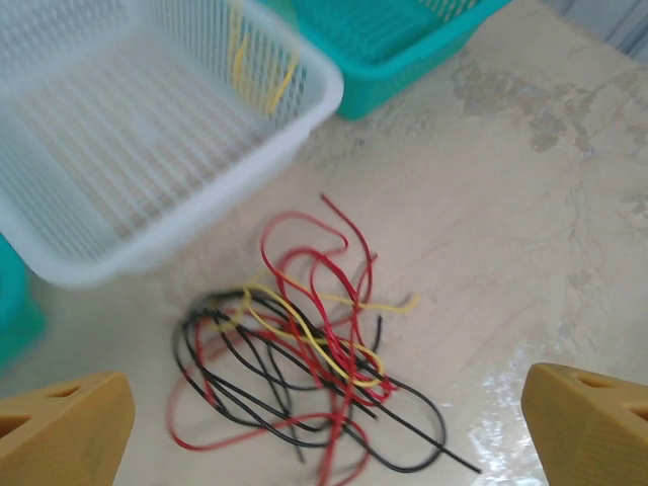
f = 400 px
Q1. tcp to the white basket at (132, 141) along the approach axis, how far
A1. Along the gripper's pointing direction, the white basket at (132, 141) lies ahead of the fingertips by 13.2in.

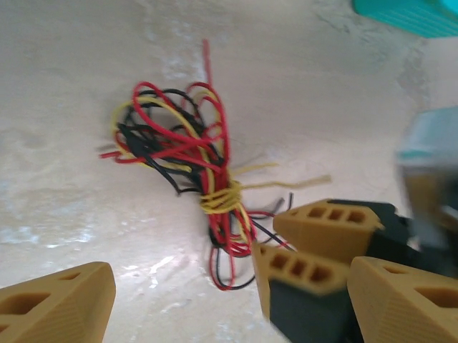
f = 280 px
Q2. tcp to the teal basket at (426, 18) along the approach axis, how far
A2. Along the gripper's pointing direction, the teal basket at (426, 18) lies ahead of the fingertips by 11.6in.

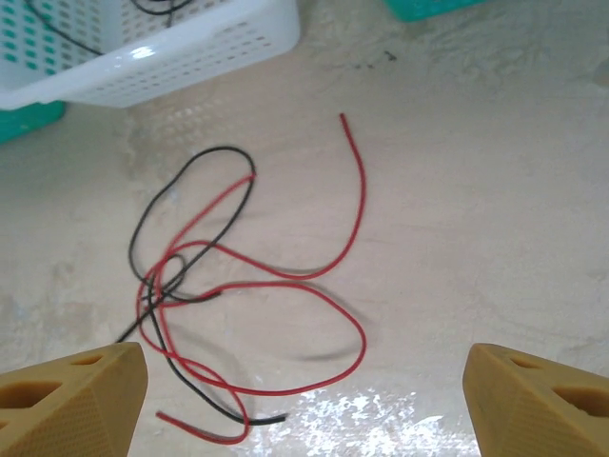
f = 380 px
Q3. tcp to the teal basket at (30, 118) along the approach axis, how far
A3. Along the gripper's pointing direction, the teal basket at (30, 118) lies ahead of the fingertips by 12.1in.

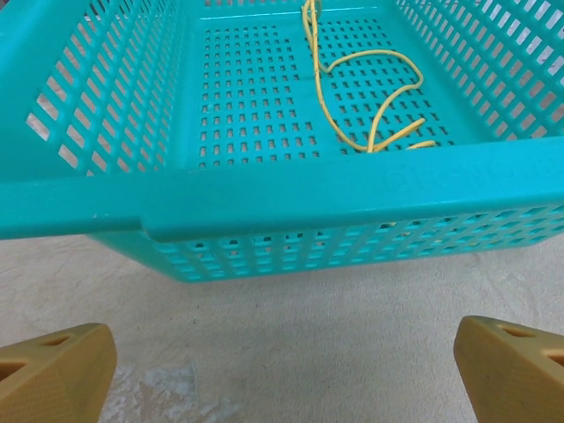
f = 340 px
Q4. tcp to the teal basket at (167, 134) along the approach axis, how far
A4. Along the gripper's pointing direction, the teal basket at (167, 134) lies ahead of the fingertips by 5.6in.

